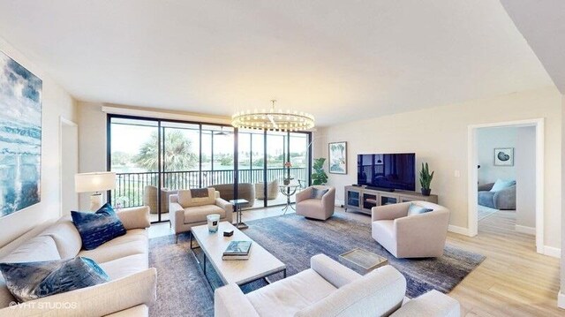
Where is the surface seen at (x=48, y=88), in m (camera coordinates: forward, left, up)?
(2.78, 2.91, 0.87)

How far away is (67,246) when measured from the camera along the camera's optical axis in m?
2.05

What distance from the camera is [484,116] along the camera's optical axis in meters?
3.73

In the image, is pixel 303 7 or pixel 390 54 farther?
pixel 390 54

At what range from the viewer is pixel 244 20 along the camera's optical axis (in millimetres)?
1663

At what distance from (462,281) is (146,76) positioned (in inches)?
173

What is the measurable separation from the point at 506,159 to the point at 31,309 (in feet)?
30.5

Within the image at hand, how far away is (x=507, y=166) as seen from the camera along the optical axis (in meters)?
6.43

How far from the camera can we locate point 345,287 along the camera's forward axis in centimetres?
105

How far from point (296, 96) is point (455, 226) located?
12.3 ft

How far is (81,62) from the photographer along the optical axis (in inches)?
94.2

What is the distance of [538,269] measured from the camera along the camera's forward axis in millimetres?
2746

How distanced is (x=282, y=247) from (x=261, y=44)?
276 centimetres

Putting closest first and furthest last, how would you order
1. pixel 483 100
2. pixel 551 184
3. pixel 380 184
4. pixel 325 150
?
pixel 551 184 < pixel 483 100 < pixel 380 184 < pixel 325 150

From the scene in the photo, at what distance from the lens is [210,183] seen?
5625 millimetres

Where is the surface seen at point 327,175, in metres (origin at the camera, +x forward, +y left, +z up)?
(6.80, -1.36, -0.51)

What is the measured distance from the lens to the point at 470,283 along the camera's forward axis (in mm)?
2447

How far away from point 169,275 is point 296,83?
111 inches

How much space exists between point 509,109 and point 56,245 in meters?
5.91

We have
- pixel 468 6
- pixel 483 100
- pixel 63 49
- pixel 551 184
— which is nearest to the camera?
pixel 468 6

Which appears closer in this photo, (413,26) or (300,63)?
(413,26)

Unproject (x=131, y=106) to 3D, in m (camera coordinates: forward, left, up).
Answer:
(4.29, 2.91, 1.00)

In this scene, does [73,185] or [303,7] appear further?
[73,185]
